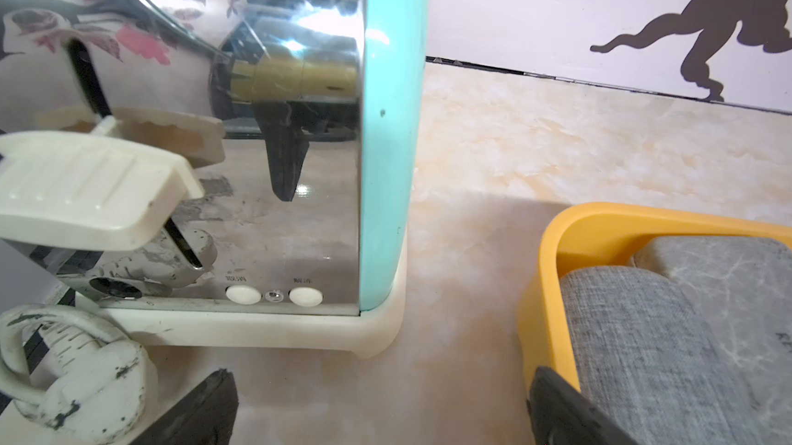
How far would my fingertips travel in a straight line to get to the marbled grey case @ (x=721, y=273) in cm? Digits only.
17.5
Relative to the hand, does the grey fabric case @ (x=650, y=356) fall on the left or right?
right
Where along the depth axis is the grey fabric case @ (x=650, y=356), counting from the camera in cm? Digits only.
11.8
